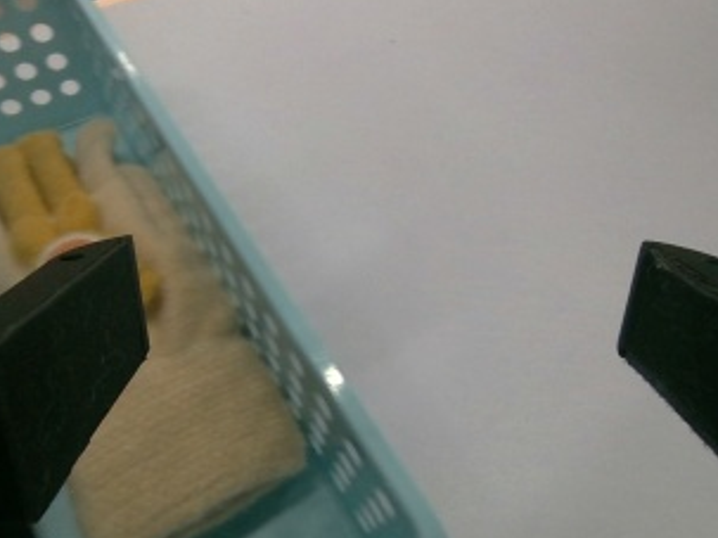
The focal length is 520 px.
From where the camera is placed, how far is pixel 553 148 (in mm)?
301

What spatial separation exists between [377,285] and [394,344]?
31 millimetres

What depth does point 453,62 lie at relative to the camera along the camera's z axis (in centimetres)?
33.3

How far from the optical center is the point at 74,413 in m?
0.07

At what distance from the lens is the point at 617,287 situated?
10.07 inches

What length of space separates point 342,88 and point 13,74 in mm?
173

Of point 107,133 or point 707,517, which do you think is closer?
point 707,517

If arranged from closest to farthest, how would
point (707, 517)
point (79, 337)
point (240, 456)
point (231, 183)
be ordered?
point (79, 337) < point (240, 456) < point (707, 517) < point (231, 183)

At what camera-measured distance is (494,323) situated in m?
0.24

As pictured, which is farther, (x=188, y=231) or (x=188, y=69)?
(x=188, y=69)

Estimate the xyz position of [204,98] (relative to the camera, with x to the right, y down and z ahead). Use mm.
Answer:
(-90, -100, 299)

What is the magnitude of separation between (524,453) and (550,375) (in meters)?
0.04

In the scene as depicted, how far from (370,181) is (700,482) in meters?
0.20

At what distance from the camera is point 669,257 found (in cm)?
8.4

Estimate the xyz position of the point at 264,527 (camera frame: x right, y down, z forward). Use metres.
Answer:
(-0.035, 0.095, 0.186)

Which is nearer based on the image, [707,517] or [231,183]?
[707,517]

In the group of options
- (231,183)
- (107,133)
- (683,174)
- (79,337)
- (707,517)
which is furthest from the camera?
(683,174)

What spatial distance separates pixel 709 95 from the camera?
1.097 feet

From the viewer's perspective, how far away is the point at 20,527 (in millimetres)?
172

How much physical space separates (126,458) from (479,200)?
205mm

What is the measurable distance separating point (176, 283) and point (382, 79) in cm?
20.0

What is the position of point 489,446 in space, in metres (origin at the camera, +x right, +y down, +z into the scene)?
(0.053, 0.073, 0.211)

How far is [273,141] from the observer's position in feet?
0.94
